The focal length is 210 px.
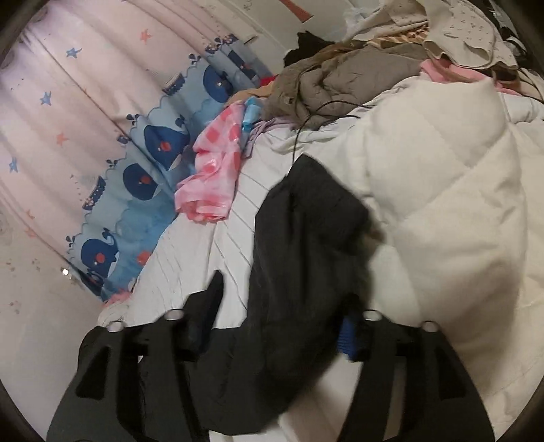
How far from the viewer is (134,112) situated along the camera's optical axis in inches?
27.63

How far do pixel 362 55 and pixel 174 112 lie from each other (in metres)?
0.824

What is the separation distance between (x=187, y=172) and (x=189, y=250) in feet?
1.291

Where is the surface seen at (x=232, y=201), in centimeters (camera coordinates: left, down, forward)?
(12.6, -6.3, 65.8)

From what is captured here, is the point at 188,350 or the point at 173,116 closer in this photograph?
the point at 188,350

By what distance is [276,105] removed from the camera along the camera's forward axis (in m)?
0.537

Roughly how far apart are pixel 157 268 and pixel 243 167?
583 mm

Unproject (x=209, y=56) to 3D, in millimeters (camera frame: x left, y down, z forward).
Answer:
(332, -881, 818)

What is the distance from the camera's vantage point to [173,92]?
31.08 inches

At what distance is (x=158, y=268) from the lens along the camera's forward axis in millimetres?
811

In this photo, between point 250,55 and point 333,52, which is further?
point 250,55

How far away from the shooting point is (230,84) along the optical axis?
0.928m

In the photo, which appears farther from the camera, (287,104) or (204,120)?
(204,120)

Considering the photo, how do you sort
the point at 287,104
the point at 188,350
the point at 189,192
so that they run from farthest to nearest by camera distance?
1. the point at 189,192
2. the point at 287,104
3. the point at 188,350

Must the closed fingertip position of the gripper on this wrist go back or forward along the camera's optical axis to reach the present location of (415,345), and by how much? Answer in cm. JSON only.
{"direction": "back", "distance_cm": 7.5}

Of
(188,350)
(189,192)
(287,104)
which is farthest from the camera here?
(189,192)

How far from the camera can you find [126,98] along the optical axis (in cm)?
66.6

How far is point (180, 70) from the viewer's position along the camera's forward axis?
769mm

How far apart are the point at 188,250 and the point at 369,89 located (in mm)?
735

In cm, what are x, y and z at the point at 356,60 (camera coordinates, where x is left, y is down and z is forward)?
(-22.6, -42.6, 39.6)

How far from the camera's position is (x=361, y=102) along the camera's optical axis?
376 mm

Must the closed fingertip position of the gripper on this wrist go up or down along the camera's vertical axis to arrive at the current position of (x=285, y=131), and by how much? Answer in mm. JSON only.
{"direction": "up", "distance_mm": 302}

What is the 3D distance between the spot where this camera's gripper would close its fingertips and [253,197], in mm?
449

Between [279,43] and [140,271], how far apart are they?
1.620 meters

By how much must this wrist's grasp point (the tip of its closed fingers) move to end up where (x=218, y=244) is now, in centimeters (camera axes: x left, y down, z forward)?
(15.4, 3.0, 45.5)

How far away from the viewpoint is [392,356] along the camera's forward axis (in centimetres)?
5.0

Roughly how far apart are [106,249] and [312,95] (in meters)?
1.233
